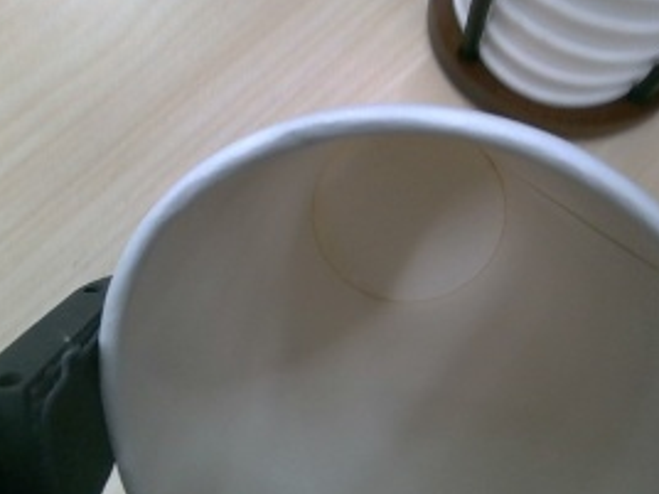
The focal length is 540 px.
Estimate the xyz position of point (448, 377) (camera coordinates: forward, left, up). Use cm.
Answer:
(11.7, -2.6, -2.9)

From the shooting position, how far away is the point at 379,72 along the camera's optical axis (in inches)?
8.58

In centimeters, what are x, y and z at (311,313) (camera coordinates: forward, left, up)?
(12.7, 0.4, -1.6)

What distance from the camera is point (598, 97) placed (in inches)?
7.74

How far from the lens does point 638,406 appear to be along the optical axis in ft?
0.26

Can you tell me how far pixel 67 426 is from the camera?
6.6cm

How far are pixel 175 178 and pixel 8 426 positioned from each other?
0.504ft

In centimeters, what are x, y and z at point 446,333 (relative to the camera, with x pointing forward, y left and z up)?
(13.1, -2.9, -2.1)

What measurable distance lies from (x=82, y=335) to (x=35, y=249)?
0.15 m

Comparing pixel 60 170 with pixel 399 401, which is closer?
pixel 399 401

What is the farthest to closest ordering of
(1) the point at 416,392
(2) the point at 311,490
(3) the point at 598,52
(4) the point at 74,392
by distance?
1. (3) the point at 598,52
2. (1) the point at 416,392
3. (2) the point at 311,490
4. (4) the point at 74,392

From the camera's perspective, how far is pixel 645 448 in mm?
76

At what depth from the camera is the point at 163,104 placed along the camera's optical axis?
0.21 metres

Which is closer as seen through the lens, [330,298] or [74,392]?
[74,392]

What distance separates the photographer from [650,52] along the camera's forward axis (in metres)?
0.17

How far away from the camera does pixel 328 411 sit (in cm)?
10.9

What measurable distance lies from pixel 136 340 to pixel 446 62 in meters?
0.18

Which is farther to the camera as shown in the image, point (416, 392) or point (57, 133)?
point (57, 133)

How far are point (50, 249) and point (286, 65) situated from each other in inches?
4.57

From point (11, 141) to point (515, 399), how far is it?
205mm

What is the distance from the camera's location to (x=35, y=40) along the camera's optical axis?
22.0 centimetres

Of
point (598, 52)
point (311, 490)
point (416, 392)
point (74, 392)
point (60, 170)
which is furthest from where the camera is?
point (60, 170)

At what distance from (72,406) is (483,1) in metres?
0.17
